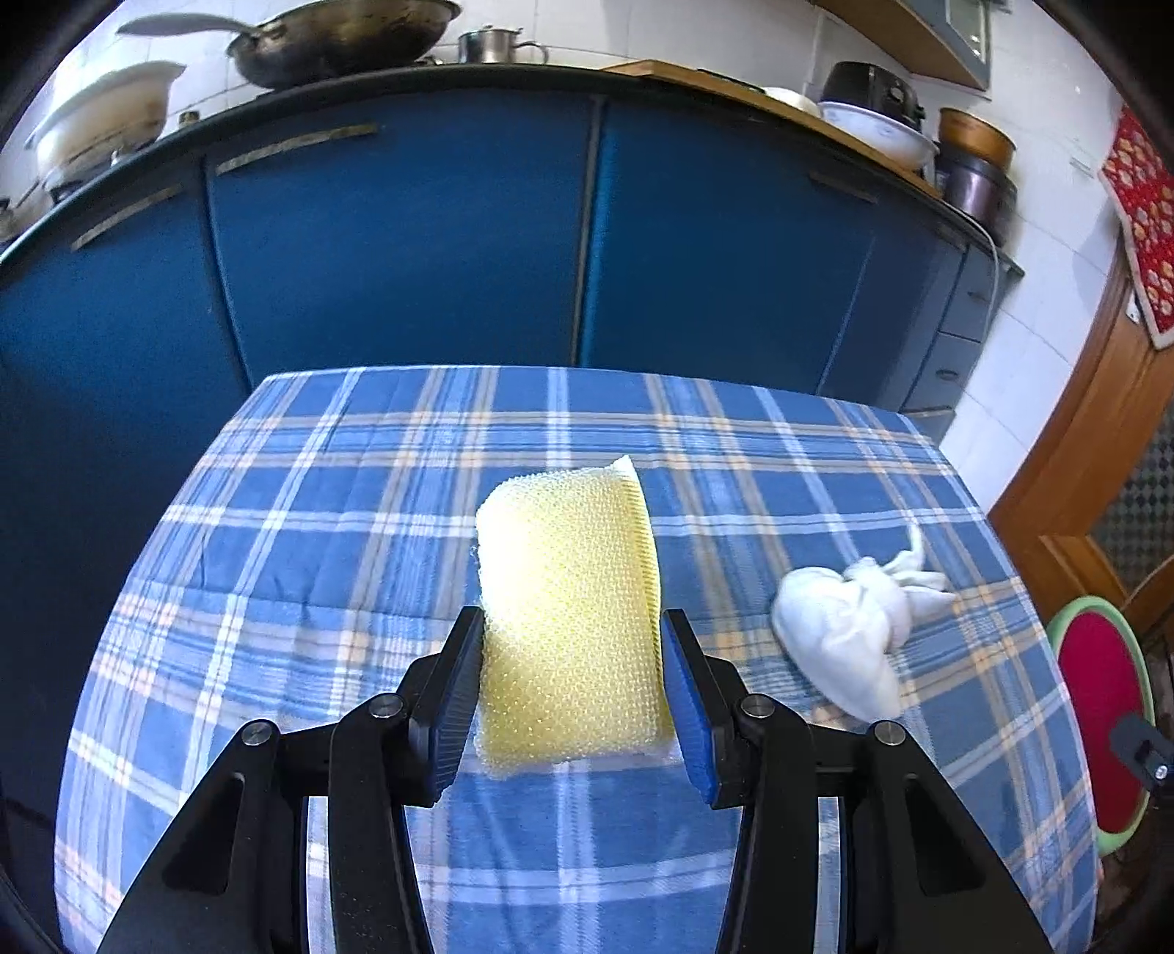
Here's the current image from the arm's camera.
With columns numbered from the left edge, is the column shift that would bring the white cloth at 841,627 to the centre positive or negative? Negative
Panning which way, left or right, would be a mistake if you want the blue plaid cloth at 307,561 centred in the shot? Right
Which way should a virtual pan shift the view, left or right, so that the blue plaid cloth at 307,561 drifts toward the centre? Left
